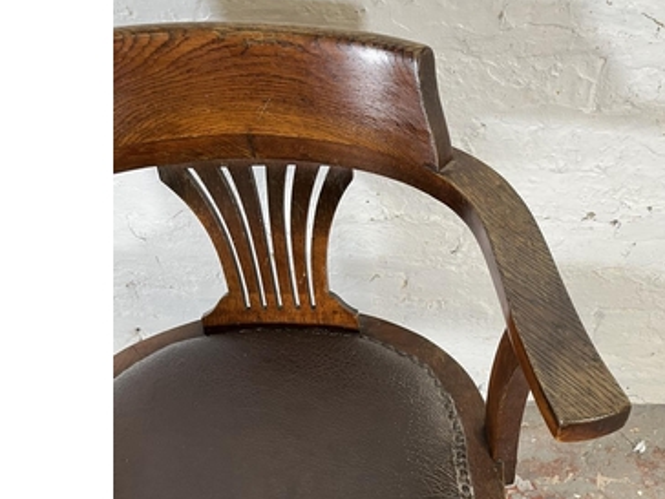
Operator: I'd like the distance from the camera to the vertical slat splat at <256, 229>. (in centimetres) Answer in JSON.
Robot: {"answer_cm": 138}
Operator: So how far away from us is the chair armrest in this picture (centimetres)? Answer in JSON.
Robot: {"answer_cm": 113}
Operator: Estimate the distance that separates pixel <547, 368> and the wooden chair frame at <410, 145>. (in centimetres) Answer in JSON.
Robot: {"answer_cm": 30}
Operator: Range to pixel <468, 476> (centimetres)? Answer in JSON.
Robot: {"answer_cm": 128}
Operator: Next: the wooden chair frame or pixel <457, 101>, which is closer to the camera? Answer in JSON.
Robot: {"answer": "wooden chair frame"}
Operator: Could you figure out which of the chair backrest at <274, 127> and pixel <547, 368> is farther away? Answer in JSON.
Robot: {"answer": "chair backrest at <274, 127>"}
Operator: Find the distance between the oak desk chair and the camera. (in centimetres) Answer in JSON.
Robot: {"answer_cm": 133}
